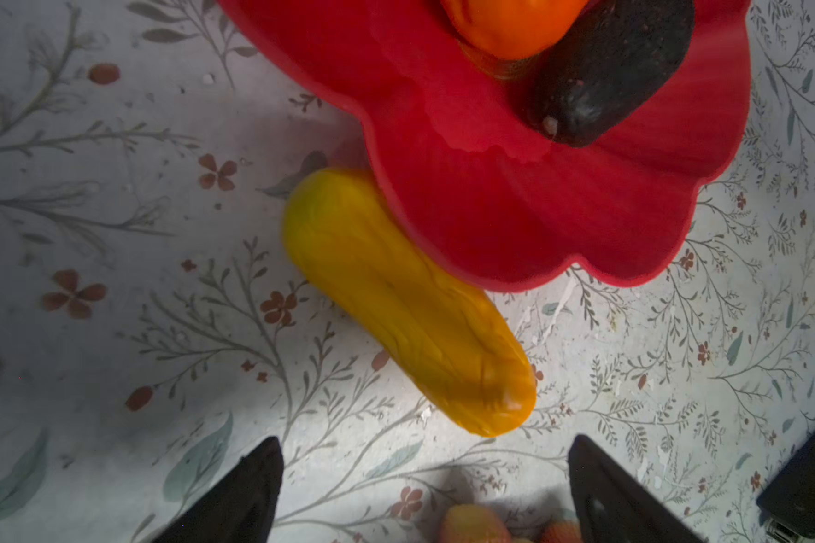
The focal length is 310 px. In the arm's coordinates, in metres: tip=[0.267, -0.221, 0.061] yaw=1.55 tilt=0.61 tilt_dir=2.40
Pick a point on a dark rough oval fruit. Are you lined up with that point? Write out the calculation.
Dark rough oval fruit: at (622, 49)
Where the gripper would land, going straight down: (375, 397)
Offset right in the picture ≈ 0.092 m
Offset up in the picture ≈ 0.140 m
Picture right, in the arm's axes = (cos(yaw), sin(yaw)) = (cos(1.55), sin(1.55)) = (0.021, 1.000)
Picture up, in the arm's axes = (-sin(yaw), cos(yaw)) = (-1.000, 0.021)
Move = offset right · picture right + offset up · picture up = 0.092 · (0.021, 1.000) + 0.140 · (-1.000, 0.021) = (-0.138, 0.095) m
Target = tip + move = (0.267, -0.221) + (-0.138, 0.095) = (0.129, -0.126) m
Distance to move = √((-0.138)² + 0.095²) = 0.168 m
Lined up (within 0.02 m)? 0.168 ≥ 0.02, so no
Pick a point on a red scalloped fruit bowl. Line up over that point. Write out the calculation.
Red scalloped fruit bowl: at (512, 206)
Where the gripper would land, going straight down: (375, 397)
Offset right in the picture ≈ 0.057 m
Offset up in the picture ≈ 0.080 m
Picture right, in the arm's axes = (cos(yaw), sin(yaw)) = (cos(1.55), sin(1.55)) = (0.021, 1.000)
Picture up, in the arm's axes = (-sin(yaw), cos(yaw)) = (-1.000, 0.021)
Move = offset right · picture right + offset up · picture up = 0.057 · (0.021, 1.000) + 0.080 · (-1.000, 0.021) = (-0.079, 0.059) m
Target = tip + move = (0.267, -0.221) + (-0.079, 0.059) = (0.188, -0.162) m
Distance to move = √((-0.079)² + 0.059²) = 0.099 m
Lined up to begin with (within 0.02 m)? 0.099 ≥ 0.02, so no
